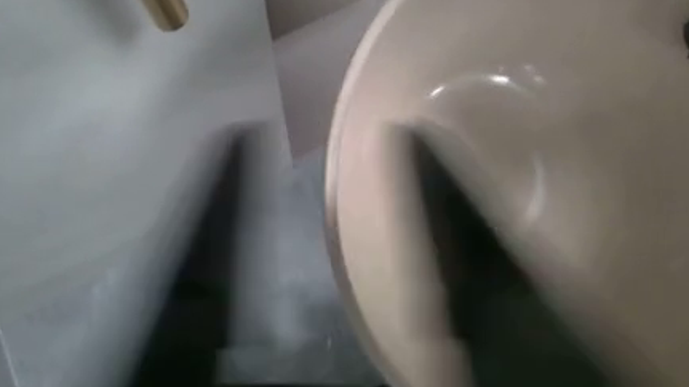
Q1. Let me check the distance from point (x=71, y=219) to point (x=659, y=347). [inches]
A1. 13.5

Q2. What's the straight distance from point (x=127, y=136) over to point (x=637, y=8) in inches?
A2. 9.3

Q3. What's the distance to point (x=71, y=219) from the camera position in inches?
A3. 13.8

